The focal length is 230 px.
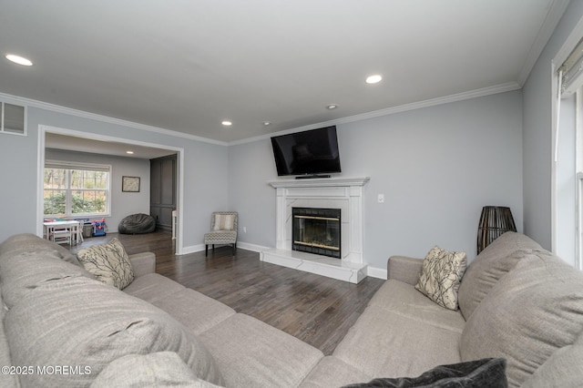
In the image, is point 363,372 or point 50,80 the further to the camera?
point 50,80

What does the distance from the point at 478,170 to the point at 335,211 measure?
1.93 m

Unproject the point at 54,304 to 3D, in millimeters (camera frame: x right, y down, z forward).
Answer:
(-677, 316, 660)

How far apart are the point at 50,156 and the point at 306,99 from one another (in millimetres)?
7538

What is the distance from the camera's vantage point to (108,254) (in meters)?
1.86

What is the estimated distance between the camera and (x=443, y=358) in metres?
1.13

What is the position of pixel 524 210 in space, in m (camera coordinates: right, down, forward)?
(2.46, 0.18, 2.45)

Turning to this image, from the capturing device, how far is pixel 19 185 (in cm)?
302

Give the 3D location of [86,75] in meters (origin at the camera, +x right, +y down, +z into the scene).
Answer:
(-2.12, -1.23, 2.39)

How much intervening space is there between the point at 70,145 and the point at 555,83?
28.1 ft

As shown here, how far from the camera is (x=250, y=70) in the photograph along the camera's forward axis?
2.31 m

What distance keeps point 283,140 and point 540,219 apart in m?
3.31

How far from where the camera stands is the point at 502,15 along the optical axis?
5.21 feet

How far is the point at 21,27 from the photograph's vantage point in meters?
1.72

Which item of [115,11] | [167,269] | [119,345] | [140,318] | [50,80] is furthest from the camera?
[167,269]

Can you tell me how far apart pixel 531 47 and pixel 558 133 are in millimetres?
919

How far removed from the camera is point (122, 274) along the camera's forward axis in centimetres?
187

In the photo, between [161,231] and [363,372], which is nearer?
[363,372]

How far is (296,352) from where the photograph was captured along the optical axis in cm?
114

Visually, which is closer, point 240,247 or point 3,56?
point 3,56

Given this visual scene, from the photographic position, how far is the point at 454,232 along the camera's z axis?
288cm

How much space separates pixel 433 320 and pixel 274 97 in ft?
9.05

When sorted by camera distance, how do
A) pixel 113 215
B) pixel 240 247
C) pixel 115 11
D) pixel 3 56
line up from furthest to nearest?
pixel 113 215 → pixel 240 247 → pixel 3 56 → pixel 115 11
